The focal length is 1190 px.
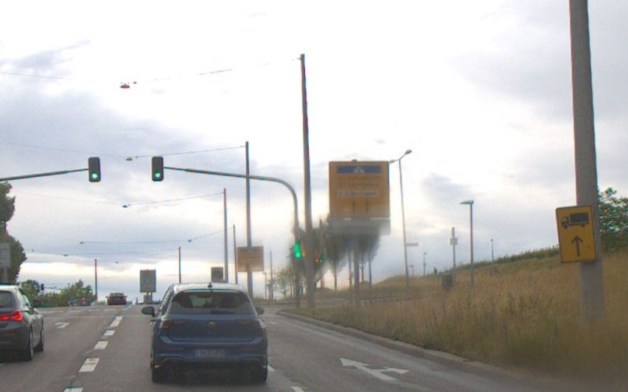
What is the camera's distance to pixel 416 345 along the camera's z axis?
2449 centimetres

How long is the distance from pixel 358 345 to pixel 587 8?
9.22 metres

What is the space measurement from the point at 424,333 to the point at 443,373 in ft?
21.4

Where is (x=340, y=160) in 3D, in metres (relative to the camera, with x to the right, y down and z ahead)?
(0.86, -1.11, 39.55)

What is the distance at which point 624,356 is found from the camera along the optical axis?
50.8 ft

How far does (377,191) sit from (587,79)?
19.1m

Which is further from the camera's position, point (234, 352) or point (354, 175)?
point (354, 175)

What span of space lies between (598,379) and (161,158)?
39.2m

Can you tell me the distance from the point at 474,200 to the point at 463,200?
0.43 meters

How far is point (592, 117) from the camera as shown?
67.9 ft

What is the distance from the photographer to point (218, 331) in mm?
16706

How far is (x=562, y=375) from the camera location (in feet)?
54.7

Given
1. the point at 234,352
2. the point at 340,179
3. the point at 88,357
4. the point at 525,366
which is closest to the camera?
the point at 234,352

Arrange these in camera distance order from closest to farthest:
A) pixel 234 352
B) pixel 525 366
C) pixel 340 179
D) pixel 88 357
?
pixel 234 352, pixel 525 366, pixel 88 357, pixel 340 179

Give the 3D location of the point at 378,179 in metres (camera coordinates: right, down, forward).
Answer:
(2.12, -0.51, 39.63)

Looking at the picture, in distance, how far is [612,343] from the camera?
57.4 ft

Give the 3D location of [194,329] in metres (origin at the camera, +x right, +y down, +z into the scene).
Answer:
(-1.69, 1.80, 16.68)

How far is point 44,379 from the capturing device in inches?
729

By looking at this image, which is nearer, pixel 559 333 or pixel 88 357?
pixel 559 333

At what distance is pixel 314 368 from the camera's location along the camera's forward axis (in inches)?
801

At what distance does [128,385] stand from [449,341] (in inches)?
329

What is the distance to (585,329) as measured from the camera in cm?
1903
